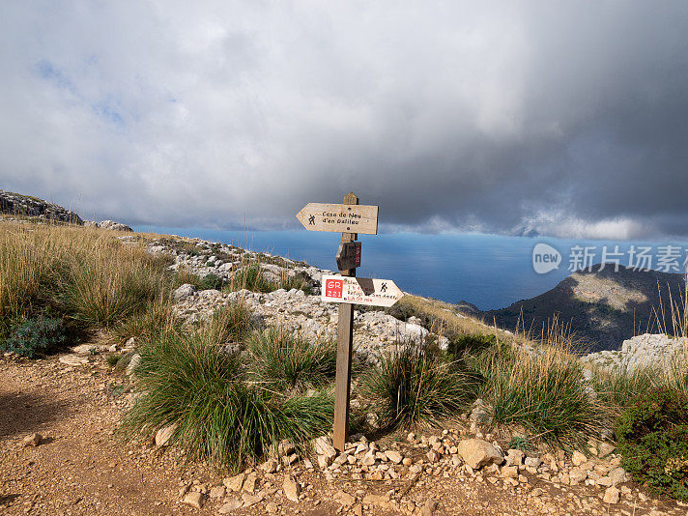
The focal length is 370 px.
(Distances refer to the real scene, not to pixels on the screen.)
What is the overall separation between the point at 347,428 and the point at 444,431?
1238 millimetres

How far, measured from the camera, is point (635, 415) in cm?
358

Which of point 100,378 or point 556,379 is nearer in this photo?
point 556,379

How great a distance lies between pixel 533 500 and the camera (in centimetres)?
327

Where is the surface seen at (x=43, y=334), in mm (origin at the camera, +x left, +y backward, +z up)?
(5063, -6538, -1306)

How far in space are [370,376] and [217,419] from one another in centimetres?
208

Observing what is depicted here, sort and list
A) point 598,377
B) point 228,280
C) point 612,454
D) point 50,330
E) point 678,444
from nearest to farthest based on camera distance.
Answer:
1. point 678,444
2. point 612,454
3. point 598,377
4. point 50,330
5. point 228,280

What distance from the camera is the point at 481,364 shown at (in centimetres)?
558

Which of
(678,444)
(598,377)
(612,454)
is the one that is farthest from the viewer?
(598,377)

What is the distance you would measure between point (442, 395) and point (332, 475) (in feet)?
5.58

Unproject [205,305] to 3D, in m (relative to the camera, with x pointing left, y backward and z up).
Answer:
(2.96, -8.14, -1.03)

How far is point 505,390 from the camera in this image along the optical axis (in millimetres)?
4479

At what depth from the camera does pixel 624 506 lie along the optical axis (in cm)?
319

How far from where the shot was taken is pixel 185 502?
10.9 feet

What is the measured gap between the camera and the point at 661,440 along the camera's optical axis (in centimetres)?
339

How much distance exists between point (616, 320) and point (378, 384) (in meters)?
69.9

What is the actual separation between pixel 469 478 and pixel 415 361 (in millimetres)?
1414

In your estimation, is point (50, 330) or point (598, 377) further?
point (50, 330)

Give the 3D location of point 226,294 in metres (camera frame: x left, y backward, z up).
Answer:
(2.72, -8.81, -0.85)

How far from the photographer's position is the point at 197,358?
14.7 ft

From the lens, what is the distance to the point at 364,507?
323 centimetres

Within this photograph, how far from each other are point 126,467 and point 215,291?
214 inches

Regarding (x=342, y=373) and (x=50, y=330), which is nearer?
(x=342, y=373)
